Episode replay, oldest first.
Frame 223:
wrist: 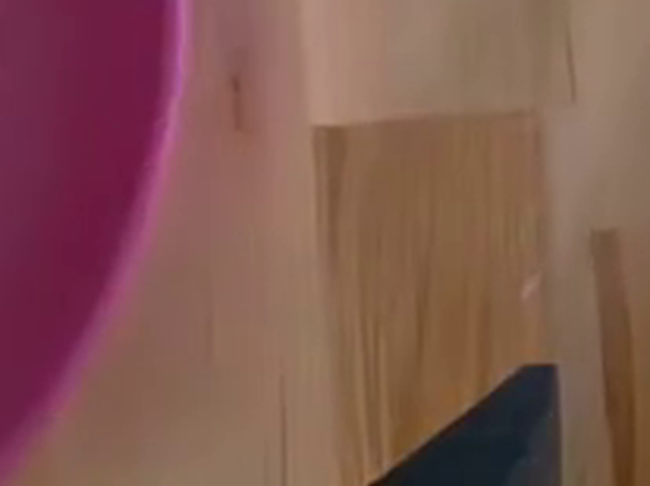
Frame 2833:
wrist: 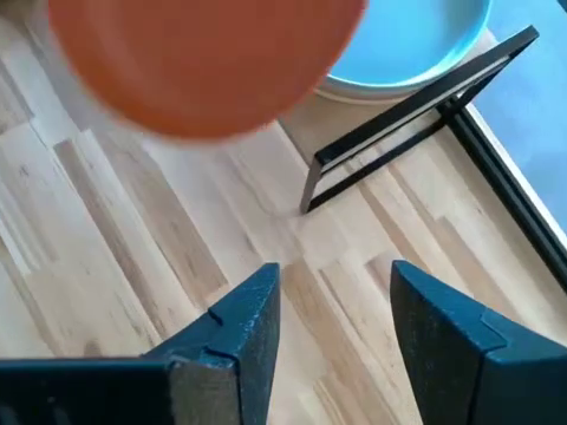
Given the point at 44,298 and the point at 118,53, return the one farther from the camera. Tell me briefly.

The point at 44,298 sits farther back.

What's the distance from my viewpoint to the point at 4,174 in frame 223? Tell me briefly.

The depth is 173mm.

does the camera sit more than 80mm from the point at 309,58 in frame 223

Yep.

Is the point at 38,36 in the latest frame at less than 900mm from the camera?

Yep.

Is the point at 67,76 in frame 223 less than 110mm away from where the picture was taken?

Nope.

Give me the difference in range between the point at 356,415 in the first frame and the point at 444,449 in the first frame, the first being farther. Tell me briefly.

89mm behind.

